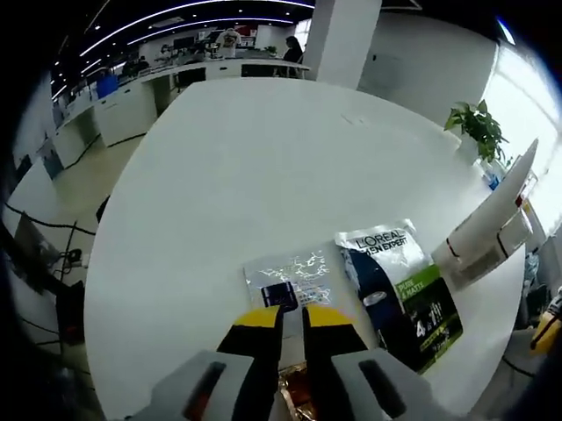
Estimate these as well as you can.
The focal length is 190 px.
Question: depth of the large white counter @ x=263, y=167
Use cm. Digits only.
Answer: 21.4

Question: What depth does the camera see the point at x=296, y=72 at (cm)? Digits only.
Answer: 203.1

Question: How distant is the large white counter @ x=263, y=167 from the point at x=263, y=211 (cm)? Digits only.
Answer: 7.0

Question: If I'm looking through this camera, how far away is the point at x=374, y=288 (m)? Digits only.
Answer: 0.133

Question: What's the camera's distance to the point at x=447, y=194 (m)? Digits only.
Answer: 0.267

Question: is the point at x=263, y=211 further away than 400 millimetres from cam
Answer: No.

